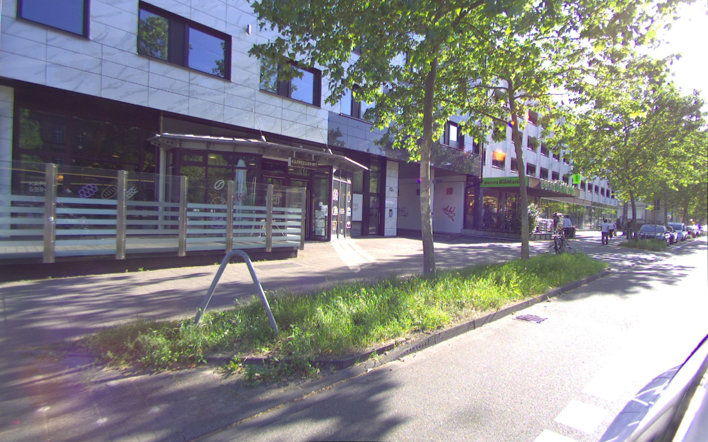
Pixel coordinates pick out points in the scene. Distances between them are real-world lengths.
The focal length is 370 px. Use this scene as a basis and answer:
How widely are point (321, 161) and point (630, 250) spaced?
1605 cm

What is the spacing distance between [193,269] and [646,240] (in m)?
25.5

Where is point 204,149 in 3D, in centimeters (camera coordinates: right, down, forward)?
(-487, -218, 1227)

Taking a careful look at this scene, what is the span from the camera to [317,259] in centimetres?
1052

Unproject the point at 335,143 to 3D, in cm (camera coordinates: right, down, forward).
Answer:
(-63, -318, 1644)

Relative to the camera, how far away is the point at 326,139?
16.2 metres

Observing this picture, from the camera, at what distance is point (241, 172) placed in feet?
41.8

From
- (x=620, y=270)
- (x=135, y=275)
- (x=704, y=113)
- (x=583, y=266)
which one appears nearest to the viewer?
(x=135, y=275)

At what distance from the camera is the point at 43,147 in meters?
10.6

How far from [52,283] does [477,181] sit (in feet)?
82.3

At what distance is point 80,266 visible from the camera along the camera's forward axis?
7.36 meters

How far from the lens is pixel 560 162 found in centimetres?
4486

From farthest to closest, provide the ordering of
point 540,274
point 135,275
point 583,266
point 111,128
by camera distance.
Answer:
point 111,128 > point 583,266 > point 540,274 > point 135,275

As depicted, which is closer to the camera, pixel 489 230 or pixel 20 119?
pixel 20 119

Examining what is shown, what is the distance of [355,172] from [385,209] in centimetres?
262

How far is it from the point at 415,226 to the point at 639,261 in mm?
16873

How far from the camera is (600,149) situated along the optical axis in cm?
2352

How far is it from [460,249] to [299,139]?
8402 millimetres

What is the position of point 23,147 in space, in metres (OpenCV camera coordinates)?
(-9.20, -1.89, 10.35)

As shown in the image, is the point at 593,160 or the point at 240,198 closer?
the point at 240,198

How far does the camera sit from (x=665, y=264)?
13.3 metres

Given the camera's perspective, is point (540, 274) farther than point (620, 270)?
No

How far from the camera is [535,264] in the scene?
29.7 feet
